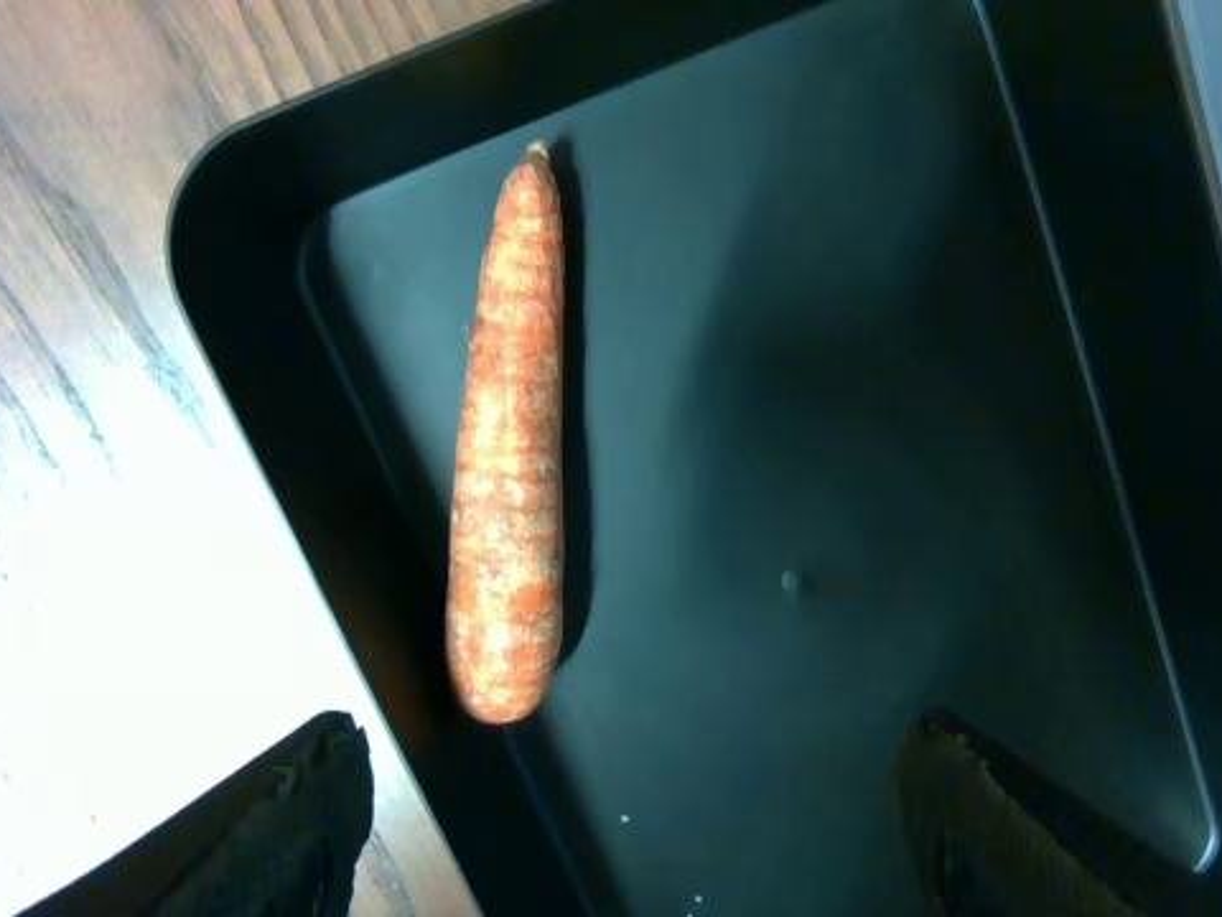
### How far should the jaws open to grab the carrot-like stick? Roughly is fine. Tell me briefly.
Roughly 2 centimetres.

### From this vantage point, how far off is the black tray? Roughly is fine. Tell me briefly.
Roughly 21 centimetres from the viewpoint.

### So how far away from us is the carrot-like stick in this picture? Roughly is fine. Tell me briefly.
Approximately 18 centimetres.

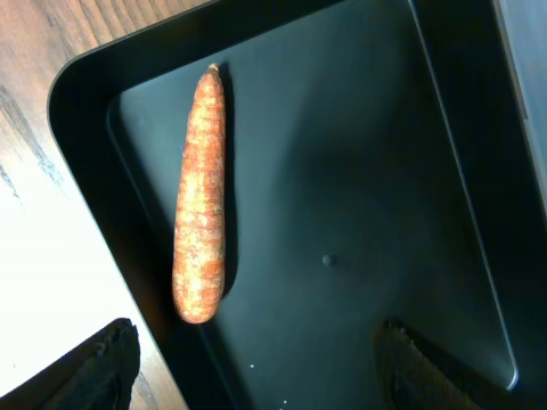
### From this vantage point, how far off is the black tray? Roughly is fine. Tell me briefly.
Roughly 20 centimetres from the viewpoint.

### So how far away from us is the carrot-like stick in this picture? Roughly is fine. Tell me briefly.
Approximately 18 centimetres.

